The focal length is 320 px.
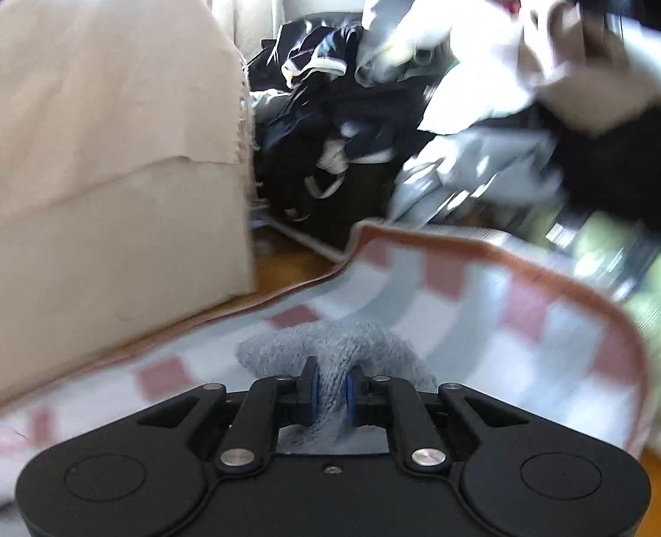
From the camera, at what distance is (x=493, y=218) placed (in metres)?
0.370

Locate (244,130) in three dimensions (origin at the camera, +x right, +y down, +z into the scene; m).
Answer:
(-0.116, -0.189, 0.402)

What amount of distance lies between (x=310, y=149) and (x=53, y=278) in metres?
0.423

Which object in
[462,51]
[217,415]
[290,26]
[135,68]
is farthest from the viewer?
[290,26]

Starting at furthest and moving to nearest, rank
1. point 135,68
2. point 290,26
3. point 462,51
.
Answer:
point 290,26 → point 462,51 → point 135,68

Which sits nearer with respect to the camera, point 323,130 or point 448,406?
point 448,406

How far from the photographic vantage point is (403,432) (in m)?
0.064

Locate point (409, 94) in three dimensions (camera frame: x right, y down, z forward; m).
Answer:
(0.124, -0.281, 0.456)

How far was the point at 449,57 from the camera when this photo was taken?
407 mm

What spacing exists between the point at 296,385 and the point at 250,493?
5.4cm

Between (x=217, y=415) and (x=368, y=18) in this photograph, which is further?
(x=368, y=18)

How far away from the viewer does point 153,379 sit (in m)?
0.271

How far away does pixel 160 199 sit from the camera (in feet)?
1.156

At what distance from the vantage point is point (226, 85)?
357mm

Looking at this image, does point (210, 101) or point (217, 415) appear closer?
point (217, 415)

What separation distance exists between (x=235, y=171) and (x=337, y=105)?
0.697ft

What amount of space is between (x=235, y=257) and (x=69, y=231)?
23.7 centimetres

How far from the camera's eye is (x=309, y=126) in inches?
19.25

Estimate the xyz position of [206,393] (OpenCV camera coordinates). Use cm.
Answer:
(-3.5, 3.5, 8.2)

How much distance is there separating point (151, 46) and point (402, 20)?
39.4 cm

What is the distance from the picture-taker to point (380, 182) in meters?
0.470

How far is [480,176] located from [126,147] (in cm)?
42.7

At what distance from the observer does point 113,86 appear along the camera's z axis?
0.259 meters
